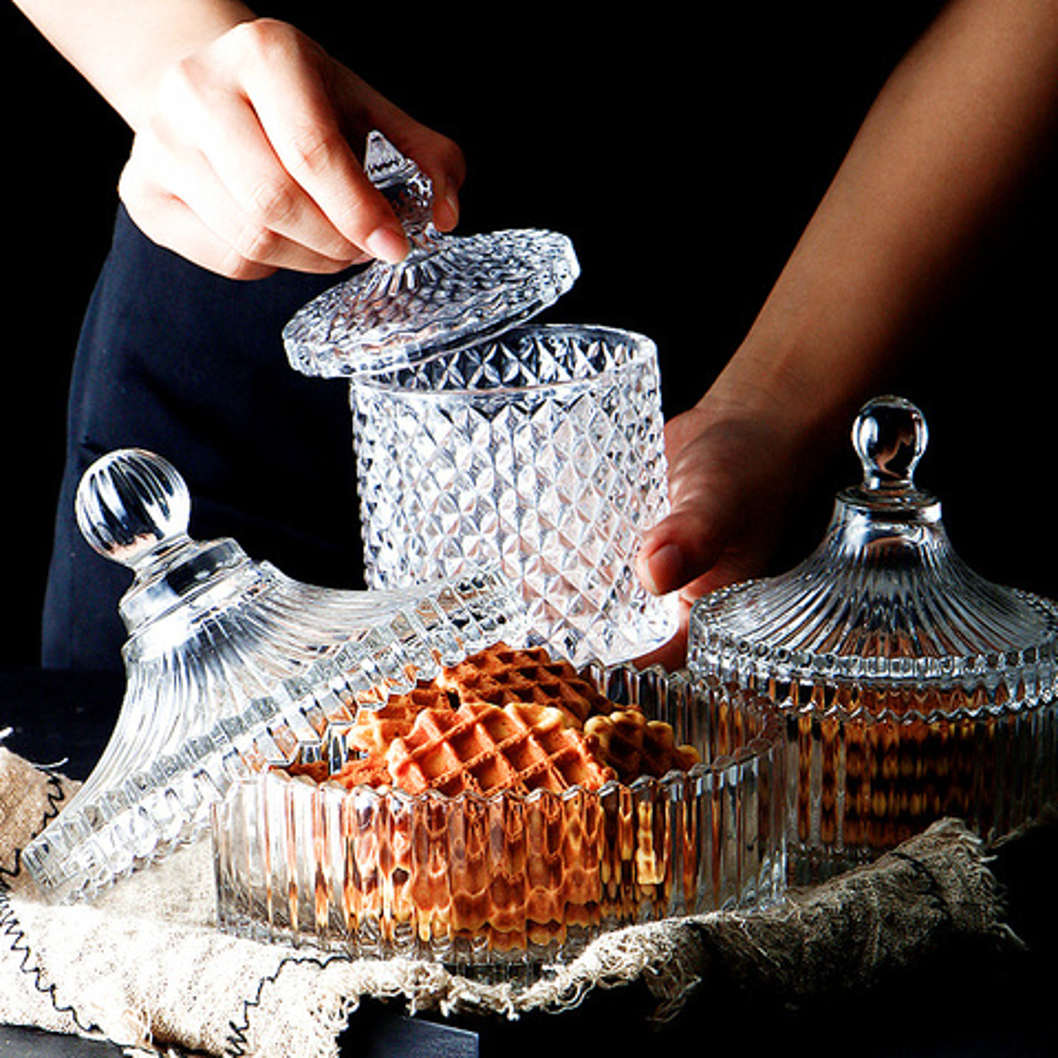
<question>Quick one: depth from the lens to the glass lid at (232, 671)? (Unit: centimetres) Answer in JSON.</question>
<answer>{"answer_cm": 62.0}</answer>
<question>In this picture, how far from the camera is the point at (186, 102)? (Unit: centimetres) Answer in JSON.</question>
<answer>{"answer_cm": 74.3}</answer>
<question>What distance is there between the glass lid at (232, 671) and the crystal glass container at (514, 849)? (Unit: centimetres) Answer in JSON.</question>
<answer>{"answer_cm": 8.7}</answer>
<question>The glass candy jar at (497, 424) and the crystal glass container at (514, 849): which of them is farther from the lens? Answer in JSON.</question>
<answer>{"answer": "glass candy jar"}</answer>
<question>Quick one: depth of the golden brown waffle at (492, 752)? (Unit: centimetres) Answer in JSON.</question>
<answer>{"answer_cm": 61.4}</answer>
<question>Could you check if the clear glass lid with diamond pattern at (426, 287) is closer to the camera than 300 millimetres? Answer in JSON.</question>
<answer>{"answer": false}</answer>
